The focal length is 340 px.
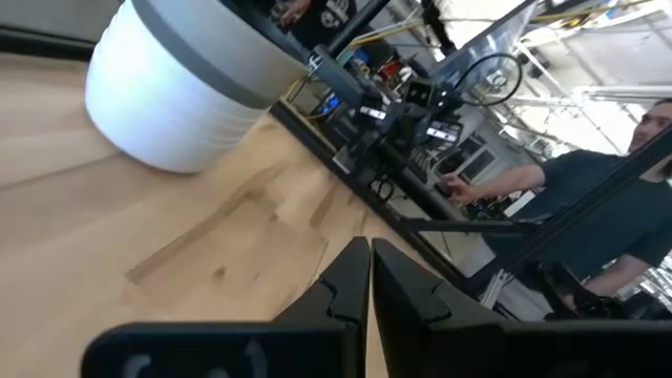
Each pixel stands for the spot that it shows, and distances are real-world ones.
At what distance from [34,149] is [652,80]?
184.73 inches

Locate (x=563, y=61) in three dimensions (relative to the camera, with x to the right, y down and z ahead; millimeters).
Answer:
(2477, -1448, 3715)

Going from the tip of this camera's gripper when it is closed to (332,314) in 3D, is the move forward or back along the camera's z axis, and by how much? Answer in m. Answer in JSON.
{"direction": "back", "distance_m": 0.050}

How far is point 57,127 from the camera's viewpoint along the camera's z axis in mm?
236

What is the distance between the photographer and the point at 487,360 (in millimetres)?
39

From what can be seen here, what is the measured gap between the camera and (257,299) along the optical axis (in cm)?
26.2

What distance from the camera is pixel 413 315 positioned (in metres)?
0.063

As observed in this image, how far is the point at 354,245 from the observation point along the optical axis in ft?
0.321

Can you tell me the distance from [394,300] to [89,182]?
237 mm

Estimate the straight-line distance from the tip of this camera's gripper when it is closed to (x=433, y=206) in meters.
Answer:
0.699

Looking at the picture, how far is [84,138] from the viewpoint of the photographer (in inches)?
9.72

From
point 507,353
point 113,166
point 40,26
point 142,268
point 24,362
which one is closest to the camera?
point 507,353

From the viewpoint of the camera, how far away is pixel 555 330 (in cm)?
3.4

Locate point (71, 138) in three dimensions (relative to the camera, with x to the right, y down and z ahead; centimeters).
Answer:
(-19.0, -3.9, 23.9)

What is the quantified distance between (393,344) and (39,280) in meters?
0.188

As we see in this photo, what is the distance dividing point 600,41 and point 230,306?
455.7 cm

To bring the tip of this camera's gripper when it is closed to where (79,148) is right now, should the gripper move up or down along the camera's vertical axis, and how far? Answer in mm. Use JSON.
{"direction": "up", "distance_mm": 50}

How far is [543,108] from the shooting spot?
3.858 metres

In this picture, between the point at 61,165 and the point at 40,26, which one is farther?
the point at 40,26

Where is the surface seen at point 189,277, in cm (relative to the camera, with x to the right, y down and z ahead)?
(-10.2, 5.8, 23.2)

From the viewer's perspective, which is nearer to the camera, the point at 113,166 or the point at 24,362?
the point at 24,362

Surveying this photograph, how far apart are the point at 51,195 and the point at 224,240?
0.116 metres

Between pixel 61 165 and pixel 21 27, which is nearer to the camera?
pixel 61 165

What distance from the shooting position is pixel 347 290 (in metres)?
0.069

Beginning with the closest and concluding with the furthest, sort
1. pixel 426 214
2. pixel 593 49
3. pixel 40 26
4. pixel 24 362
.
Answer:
pixel 24 362 < pixel 40 26 < pixel 426 214 < pixel 593 49

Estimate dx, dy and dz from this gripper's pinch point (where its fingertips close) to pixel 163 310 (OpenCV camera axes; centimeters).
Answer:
(-11.6, 5.2, 9.5)

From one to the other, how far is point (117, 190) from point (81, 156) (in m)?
0.033
